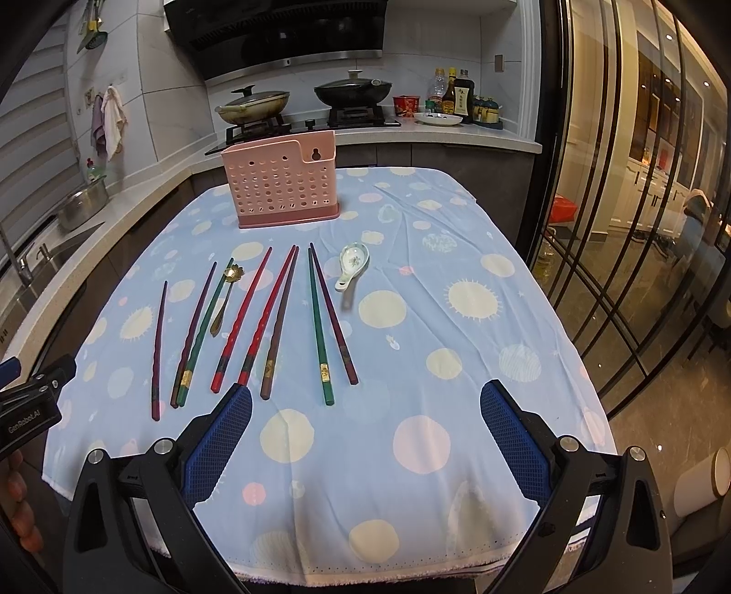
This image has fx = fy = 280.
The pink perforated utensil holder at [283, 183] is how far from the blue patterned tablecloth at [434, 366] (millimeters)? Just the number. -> 354
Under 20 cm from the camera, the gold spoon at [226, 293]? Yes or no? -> No.
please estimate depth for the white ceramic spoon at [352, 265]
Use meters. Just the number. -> 0.361
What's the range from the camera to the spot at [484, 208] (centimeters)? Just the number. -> 102.1
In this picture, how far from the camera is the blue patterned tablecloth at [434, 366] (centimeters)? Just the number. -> 25.0
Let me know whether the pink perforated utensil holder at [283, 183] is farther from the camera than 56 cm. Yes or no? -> No.
